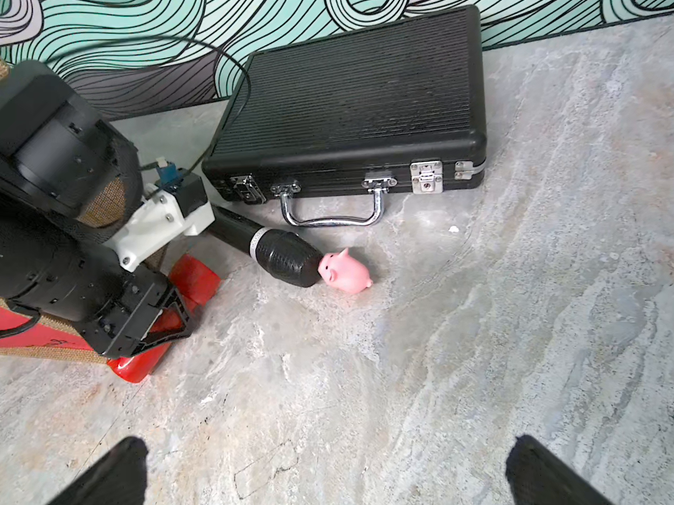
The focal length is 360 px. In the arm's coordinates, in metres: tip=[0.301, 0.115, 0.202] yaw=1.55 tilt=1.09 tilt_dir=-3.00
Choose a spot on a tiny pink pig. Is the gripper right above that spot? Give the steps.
Tiny pink pig: at (347, 275)
Where the gripper would land: (402, 498)
Offset right in the picture ≈ -0.026 m
Offset up in the picture ≈ 0.154 m
Picture right, in the arm's axes = (cos(yaw), sin(yaw)) = (cos(1.55), sin(1.55)) = (0.021, 1.000)
Picture up, in the arm's axes = (-sin(yaw), cos(yaw)) = (-1.000, 0.021)
Move = offset right * picture right + offset up * picture up = -0.026 * (0.021, 1.000) + 0.154 * (-1.000, 0.021) = (-0.155, -0.023) m
Goal = tip + move = (0.301, 0.115) + (-0.155, -0.023) = (0.146, 0.092) m
Length of the move = sqrt((-0.155)^2 + (-0.023)^2) = 0.157 m
Lined up (within 0.02 m)? 0.157 >= 0.02, so no
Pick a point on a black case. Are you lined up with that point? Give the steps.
Black case: at (365, 102)
Where the gripper would land: (402, 498)
Offset right in the picture ≈ 0.007 m, after correcting for the viewing angle (in raw pixels, the point is left of the landing spot)
Offset up in the picture ≈ 0.323 m
Picture right, in the arm's axes = (cos(yaw), sin(yaw)) = (cos(1.55), sin(1.55)) = (0.021, 1.000)
Picture up, in the arm's axes = (-sin(yaw), cos(yaw)) = (-1.000, 0.021)
Move = offset right * picture right + offset up * picture up = 0.007 * (0.021, 1.000) + 0.323 * (-1.000, 0.021) = (-0.323, 0.014) m
Goal = tip + move = (0.301, 0.115) + (-0.323, 0.014) = (-0.022, 0.129) m
Length of the move = sqrt((-0.323)^2 + 0.014^2) = 0.323 m
Lined up (within 0.02 m)? 0.323 >= 0.02, so no
